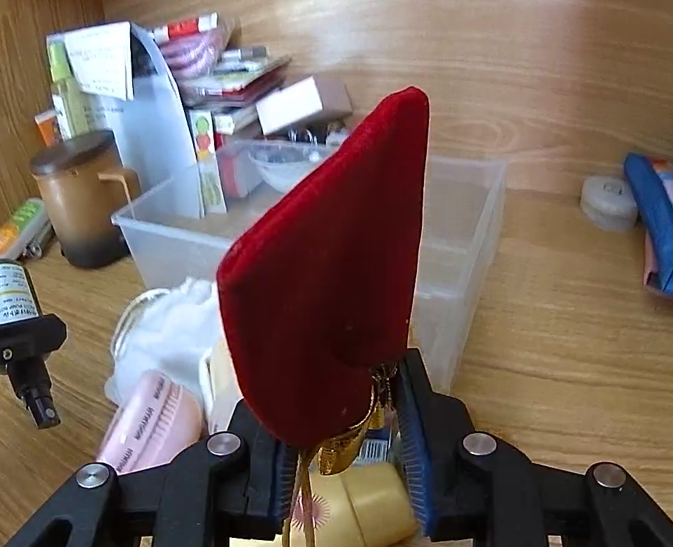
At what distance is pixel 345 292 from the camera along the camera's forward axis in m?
0.079

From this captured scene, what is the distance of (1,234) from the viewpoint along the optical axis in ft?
1.256

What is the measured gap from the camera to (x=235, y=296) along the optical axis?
0.193 ft

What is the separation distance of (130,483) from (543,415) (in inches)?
8.52

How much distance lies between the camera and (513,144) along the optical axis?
40.4 centimetres

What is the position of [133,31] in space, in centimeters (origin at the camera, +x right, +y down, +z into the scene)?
(-17.6, -20.6, 30.1)

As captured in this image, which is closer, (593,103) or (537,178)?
(593,103)

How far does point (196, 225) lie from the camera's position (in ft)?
1.248

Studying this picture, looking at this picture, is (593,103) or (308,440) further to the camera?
(593,103)

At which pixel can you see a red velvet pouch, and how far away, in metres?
(332, 268), 0.074 metres

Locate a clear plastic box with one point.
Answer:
(458, 268)

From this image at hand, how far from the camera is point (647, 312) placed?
26.4 cm

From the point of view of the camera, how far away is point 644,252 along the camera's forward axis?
1.047ft

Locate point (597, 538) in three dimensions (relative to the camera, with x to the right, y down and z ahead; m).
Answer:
(0.042, 0.044, 0.052)

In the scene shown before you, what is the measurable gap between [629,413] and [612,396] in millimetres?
16

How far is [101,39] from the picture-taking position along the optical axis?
0.313 metres

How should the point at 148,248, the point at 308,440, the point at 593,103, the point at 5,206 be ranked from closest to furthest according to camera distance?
the point at 308,440, the point at 148,248, the point at 593,103, the point at 5,206

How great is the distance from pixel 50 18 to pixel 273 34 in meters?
0.304

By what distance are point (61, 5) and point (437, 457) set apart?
62.7 centimetres
